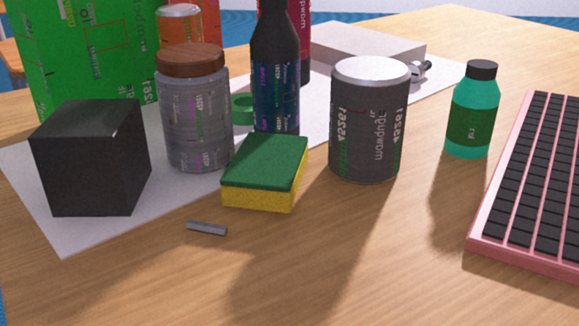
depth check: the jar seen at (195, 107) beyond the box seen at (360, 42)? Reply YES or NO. NO
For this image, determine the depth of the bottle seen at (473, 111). 49.2 cm
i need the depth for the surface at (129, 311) 33.9 cm
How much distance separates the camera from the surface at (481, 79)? 48.2 cm
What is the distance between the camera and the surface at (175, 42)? 55.3 cm
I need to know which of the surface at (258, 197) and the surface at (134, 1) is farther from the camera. the surface at (134, 1)
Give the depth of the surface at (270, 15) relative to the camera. 48.9 cm
